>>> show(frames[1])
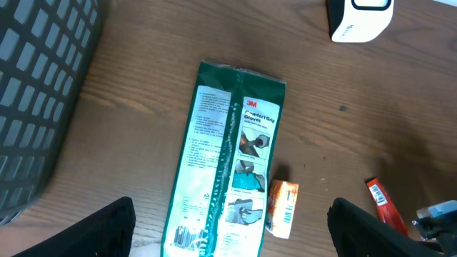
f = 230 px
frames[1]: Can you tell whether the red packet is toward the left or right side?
Right.
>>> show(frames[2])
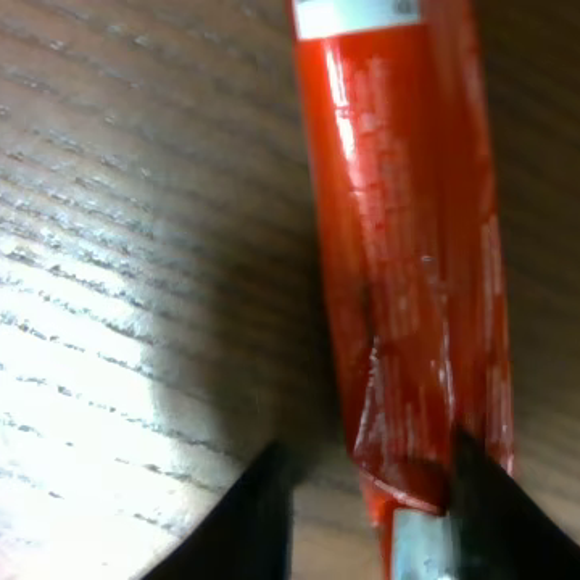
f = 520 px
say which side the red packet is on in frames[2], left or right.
Right.
